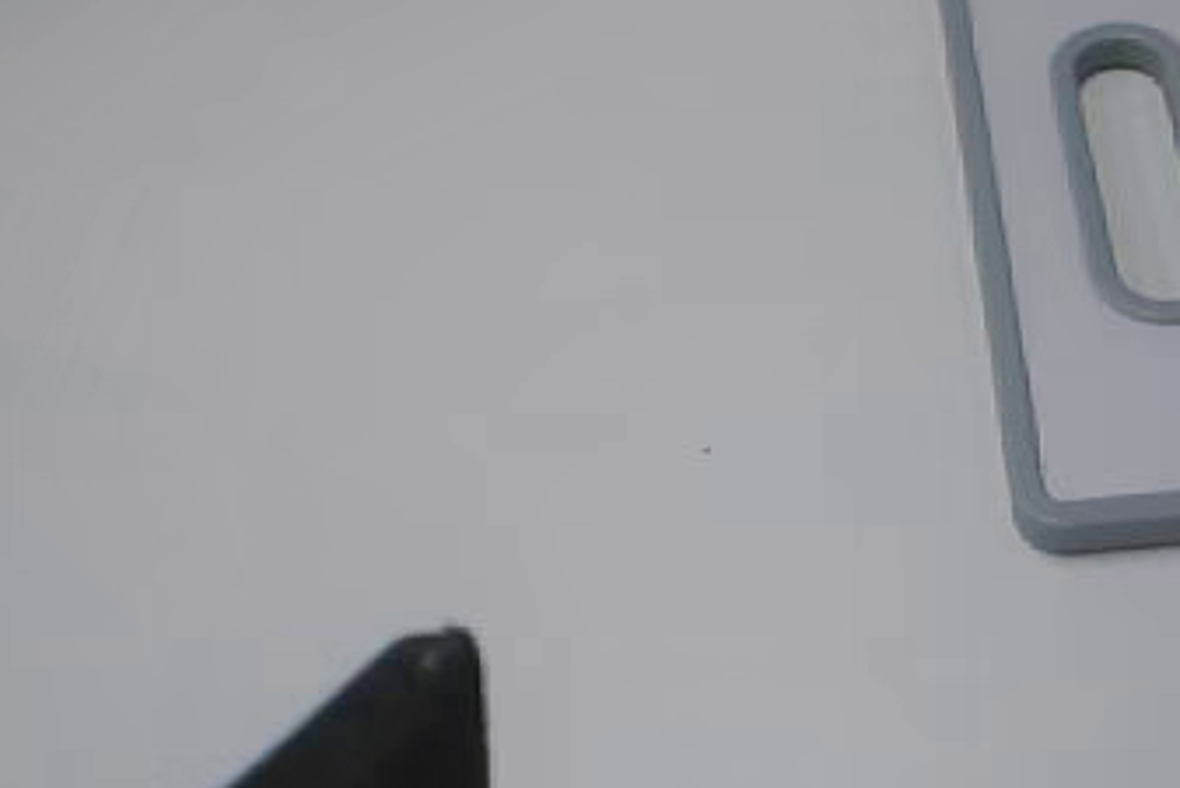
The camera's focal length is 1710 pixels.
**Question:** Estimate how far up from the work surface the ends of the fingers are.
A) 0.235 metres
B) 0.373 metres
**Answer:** A) 0.235 metres

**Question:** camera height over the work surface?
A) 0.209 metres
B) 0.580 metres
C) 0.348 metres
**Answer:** C) 0.348 metres

